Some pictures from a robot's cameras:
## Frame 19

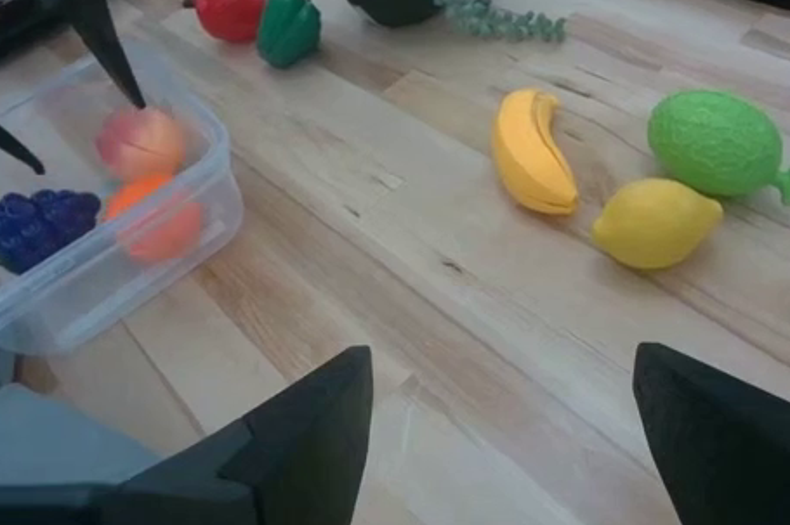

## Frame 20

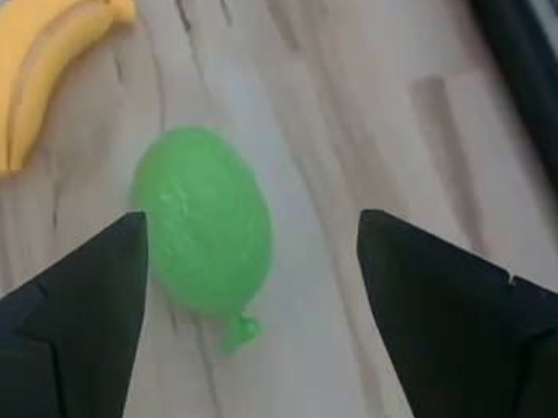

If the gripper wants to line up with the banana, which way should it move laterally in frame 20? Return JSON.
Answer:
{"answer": "left"}
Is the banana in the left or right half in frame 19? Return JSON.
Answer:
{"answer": "right"}
